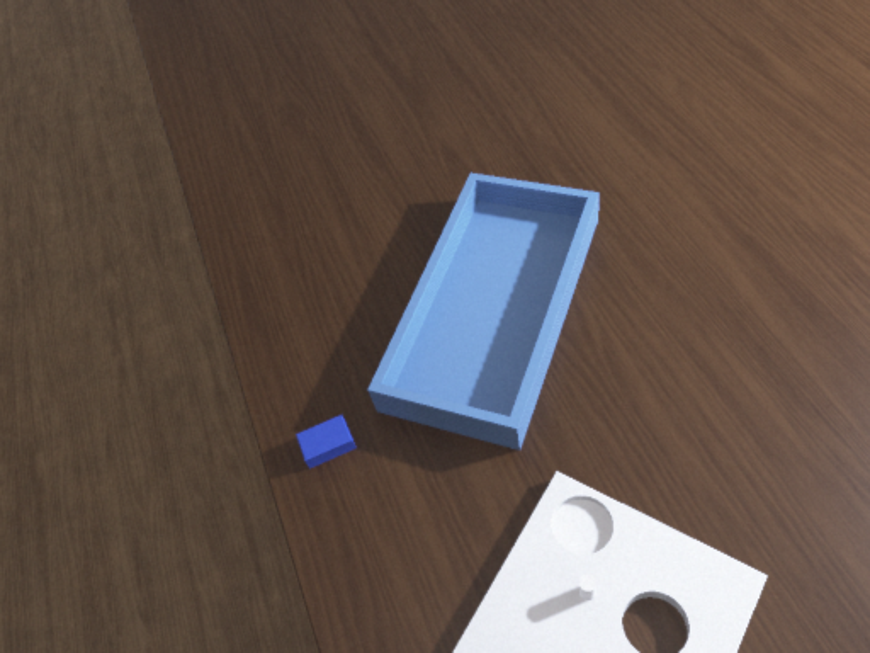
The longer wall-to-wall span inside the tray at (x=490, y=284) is 0.230 m.
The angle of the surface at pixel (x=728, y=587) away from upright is 90°.
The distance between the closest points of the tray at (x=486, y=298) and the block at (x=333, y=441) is 0.027 m.
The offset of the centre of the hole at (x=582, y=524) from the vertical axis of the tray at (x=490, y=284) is 0.210 m.
